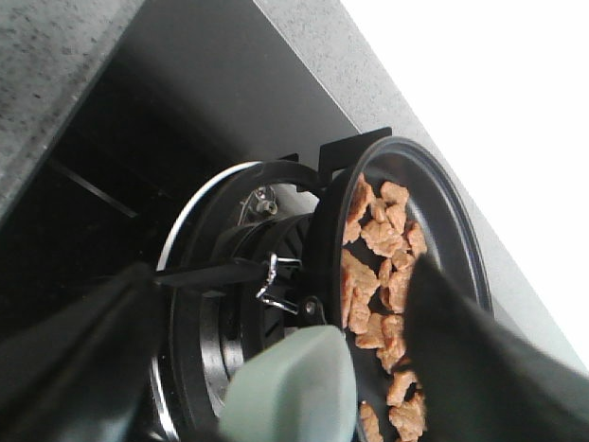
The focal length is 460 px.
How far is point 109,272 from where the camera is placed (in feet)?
0.612

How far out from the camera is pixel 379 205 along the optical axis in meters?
0.235

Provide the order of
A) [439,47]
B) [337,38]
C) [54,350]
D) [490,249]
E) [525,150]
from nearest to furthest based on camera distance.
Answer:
1. [54,350]
2. [337,38]
3. [439,47]
4. [525,150]
5. [490,249]

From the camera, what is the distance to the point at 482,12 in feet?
1.193

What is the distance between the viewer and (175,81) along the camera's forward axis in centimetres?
22.9

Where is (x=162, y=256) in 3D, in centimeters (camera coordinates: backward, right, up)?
(-20.2, -5.7, -1.5)

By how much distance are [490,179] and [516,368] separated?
1.654 ft

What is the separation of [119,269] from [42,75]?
0.082 metres

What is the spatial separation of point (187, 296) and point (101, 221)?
0.046 meters

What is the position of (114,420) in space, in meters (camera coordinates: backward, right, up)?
(-0.094, -0.035, -0.039)

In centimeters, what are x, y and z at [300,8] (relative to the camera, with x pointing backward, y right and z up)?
(-33.6, 0.5, 15.7)

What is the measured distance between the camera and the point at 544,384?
2.84 inches

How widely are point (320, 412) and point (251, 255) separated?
0.318ft

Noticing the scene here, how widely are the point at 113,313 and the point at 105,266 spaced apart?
105mm

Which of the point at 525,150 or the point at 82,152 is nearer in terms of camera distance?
the point at 82,152

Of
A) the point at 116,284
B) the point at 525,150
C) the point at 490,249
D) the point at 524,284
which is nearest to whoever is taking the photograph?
the point at 116,284

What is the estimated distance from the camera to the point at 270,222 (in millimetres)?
202

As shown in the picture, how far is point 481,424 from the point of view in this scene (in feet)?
0.279

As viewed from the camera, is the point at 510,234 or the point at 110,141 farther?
the point at 510,234

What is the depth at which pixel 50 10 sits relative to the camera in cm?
18.7

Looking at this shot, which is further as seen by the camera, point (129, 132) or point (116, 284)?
point (129, 132)

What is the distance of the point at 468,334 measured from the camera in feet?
0.293

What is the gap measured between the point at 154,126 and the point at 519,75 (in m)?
0.335
